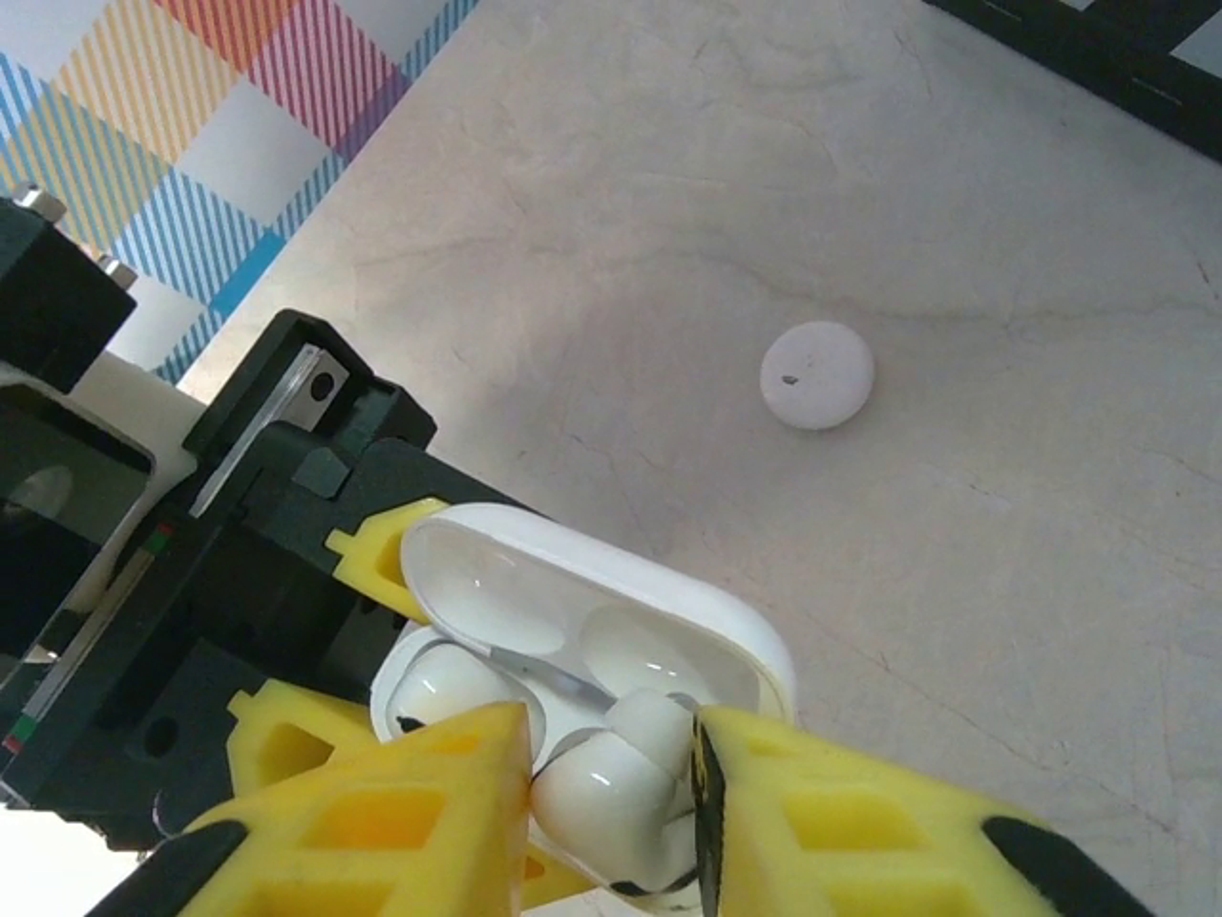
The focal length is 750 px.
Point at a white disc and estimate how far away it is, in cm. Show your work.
Pixel: (816, 373)
Endpoints: (760, 375), (873, 375)
Size in pixels = 873 - 760 = 113 px
True size ≈ 4.8 cm
Depth = focal length · true size / size in pixels = 750 · 4.8 / 113 = 31.9 cm
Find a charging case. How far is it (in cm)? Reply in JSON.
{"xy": [503, 577], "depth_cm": 10.5}
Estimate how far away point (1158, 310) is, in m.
0.288
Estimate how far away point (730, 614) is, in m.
0.091
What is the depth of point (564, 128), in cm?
48.0
